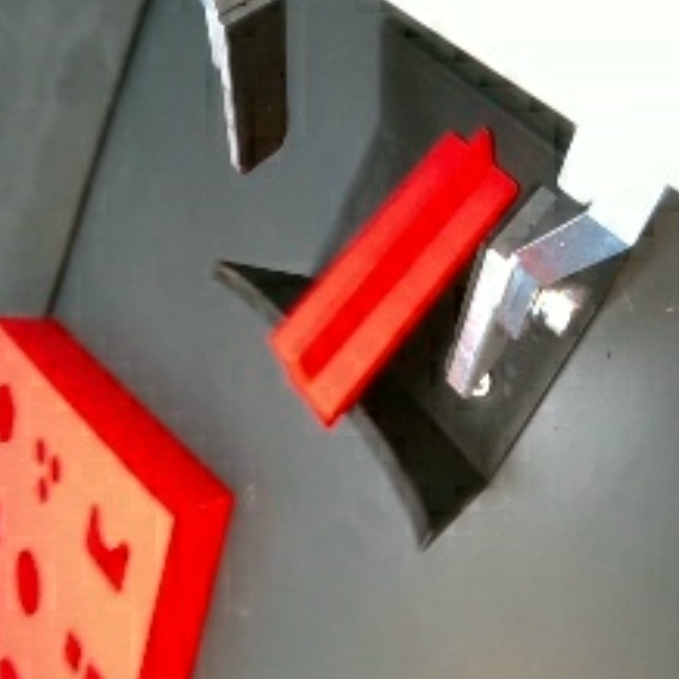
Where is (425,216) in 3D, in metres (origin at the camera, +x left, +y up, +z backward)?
(-0.032, 0.035, -0.185)

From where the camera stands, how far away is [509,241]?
0.101 meters

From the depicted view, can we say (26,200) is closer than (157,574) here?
No

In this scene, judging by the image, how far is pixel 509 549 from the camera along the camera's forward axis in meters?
0.217

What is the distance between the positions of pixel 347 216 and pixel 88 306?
0.799ft

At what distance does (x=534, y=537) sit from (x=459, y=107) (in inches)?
5.48

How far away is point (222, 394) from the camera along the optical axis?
0.306 m

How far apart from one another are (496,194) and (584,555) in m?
0.116

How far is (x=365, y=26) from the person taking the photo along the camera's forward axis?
253 mm

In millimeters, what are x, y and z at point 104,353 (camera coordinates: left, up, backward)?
(183, -8, -371)

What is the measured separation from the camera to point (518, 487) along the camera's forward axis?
21.5 centimetres

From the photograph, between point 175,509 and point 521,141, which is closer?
point 521,141

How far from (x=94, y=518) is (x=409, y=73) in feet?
0.881

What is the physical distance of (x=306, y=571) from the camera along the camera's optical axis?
273mm

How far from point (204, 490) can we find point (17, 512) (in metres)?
0.166

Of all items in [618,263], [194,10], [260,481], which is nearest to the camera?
[618,263]

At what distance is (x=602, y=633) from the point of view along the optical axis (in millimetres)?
198

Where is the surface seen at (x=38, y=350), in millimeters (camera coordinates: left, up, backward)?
(225, -6, -355)

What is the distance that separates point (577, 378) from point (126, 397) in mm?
293

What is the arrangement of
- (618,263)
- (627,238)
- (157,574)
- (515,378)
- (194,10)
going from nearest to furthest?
(627,238) → (618,263) → (515,378) → (157,574) → (194,10)

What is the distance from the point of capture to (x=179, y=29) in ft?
1.074

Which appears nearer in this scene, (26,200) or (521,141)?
(521,141)

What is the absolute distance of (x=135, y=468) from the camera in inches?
11.13
